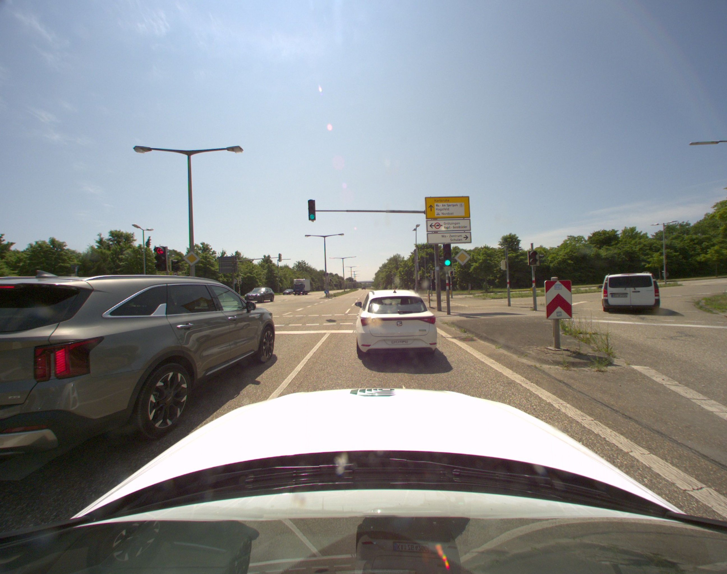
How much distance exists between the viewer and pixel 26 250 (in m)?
39.7

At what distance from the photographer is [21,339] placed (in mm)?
2000

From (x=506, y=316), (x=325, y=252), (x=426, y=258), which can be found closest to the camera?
(x=506, y=316)

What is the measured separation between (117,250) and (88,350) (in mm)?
61921

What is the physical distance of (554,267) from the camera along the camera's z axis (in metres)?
53.0

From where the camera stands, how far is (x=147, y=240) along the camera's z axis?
55.1 metres

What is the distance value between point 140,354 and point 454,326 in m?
8.90

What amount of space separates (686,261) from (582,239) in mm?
19904

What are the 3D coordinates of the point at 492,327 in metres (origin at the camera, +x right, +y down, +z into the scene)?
(3.87, 1.31, 8.51)

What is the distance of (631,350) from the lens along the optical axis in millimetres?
5670

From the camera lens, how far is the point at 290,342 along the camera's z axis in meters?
7.56

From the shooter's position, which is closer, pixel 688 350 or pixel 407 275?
pixel 688 350

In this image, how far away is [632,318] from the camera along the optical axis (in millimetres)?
10642

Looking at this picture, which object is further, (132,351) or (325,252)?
(325,252)

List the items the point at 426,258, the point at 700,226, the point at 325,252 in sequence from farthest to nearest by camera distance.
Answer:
the point at 700,226 > the point at 426,258 > the point at 325,252

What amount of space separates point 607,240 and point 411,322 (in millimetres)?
77062

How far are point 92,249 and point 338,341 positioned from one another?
202ft

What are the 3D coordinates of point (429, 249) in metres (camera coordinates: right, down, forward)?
(13.39, -7.86, 59.69)

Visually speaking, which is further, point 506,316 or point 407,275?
point 407,275

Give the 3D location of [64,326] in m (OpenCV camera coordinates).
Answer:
(-2.41, 0.32, 2.16)

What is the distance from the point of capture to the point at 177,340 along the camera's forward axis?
308cm

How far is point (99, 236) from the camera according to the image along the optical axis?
1927 inches

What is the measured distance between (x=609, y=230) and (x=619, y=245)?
5306 mm
